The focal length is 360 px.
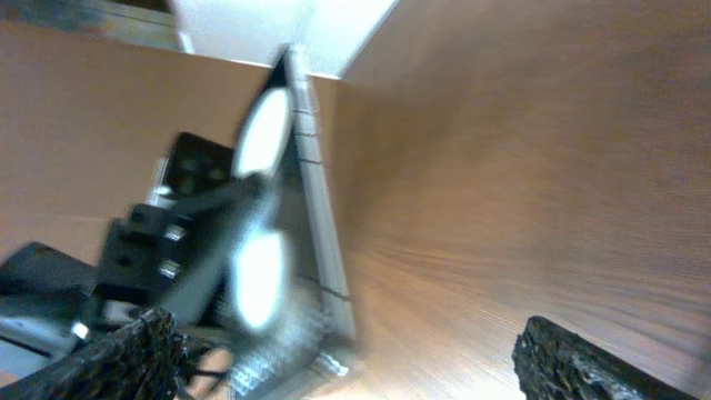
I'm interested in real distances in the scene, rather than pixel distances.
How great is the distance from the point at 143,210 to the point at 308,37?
2.153 feet

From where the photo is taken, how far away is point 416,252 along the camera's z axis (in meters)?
0.44

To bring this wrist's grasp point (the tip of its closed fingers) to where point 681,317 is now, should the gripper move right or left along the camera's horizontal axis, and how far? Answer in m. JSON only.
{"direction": "right", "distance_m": 0.161}

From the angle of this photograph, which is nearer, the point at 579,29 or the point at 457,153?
the point at 579,29

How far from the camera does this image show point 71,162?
794 millimetres

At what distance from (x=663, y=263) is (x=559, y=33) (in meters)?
0.17

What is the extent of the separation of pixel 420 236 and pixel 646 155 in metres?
0.26

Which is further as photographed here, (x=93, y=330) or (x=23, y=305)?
(x=23, y=305)

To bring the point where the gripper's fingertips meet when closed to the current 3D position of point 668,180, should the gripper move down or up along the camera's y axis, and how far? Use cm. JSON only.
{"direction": "up", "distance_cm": 4.4}

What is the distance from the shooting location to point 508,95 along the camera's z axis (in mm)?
309

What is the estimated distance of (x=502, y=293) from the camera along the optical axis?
292 millimetres

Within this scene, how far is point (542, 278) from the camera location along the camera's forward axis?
0.839ft

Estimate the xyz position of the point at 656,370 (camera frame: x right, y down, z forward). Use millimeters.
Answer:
(155, 88, 183)

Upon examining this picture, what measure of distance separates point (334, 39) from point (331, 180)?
1.032 feet

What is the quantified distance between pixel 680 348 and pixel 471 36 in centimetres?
31.4

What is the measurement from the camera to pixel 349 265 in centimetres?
68.6

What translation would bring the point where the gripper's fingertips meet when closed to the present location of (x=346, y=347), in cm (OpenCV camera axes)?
(-0.2, 0.6, 0.5)

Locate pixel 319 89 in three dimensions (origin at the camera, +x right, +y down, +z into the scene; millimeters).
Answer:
(-86, -287, 945)

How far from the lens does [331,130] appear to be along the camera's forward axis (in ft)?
3.03

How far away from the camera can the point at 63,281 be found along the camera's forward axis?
227 millimetres

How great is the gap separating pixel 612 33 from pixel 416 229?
0.28 meters

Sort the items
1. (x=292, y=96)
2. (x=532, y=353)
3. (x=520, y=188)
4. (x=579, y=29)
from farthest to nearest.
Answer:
(x=520, y=188) → (x=579, y=29) → (x=292, y=96) → (x=532, y=353)

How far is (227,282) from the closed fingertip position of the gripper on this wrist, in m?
0.10

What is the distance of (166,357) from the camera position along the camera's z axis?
3.51 inches

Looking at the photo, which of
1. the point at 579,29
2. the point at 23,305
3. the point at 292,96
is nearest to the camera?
the point at 292,96

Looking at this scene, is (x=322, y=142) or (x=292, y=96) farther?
(x=322, y=142)

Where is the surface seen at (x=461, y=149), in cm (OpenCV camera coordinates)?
(11.2, -5.1, 37.0)
